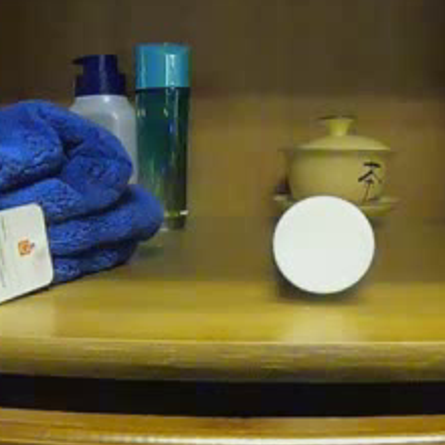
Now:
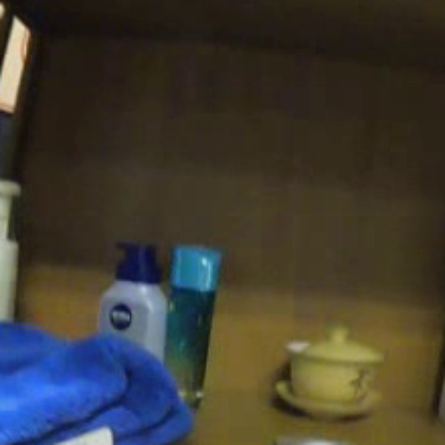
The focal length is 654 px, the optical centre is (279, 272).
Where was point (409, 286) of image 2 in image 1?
[415, 79]
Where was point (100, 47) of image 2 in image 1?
out of view
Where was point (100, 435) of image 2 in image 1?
[25, 214]
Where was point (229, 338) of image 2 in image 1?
[214, 153]
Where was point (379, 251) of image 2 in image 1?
[374, 49]
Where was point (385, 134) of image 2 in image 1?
out of view
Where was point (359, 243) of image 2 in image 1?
[350, 41]
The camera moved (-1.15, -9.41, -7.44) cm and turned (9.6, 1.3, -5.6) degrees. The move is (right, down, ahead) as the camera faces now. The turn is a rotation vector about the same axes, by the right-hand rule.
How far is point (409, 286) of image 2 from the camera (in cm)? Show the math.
Same point in image 1: (415, 79)
Lens distortion: too large to triangulate
Depth ~ 61.7 cm
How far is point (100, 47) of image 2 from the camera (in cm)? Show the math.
Same point in image 1: out of view, so can't triangulate
Depth ~ 59.6 cm
